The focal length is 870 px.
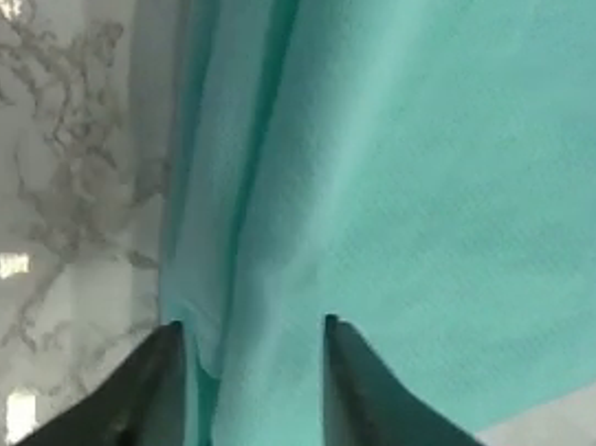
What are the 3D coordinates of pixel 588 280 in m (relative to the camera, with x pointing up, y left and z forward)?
(-0.016, -0.080, 0.243)

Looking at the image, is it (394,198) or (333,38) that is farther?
(394,198)

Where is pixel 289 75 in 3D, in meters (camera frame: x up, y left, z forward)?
(0.025, 0.002, 0.145)

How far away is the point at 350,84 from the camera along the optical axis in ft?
0.471

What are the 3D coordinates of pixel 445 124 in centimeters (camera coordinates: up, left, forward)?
(2.0, -3.0, 17.9)

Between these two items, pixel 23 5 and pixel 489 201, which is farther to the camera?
pixel 489 201

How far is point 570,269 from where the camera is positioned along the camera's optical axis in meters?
0.234

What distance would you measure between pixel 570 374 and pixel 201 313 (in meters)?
0.145

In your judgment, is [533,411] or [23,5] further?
[533,411]

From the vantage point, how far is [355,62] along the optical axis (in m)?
0.142

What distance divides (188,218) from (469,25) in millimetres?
65

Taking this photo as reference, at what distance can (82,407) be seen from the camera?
0.102m

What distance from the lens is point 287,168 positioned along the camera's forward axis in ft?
0.491

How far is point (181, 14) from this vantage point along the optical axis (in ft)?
0.478

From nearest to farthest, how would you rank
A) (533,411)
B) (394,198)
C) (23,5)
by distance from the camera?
(23,5) → (394,198) → (533,411)

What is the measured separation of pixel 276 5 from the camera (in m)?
0.139

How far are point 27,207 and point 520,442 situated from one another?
0.689 feet

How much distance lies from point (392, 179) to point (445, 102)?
0.019 m

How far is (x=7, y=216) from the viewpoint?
144mm

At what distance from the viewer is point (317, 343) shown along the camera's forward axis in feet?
0.598

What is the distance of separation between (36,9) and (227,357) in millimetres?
75

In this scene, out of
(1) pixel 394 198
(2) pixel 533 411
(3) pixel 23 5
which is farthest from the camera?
(2) pixel 533 411

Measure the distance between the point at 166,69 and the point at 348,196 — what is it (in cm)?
4.3
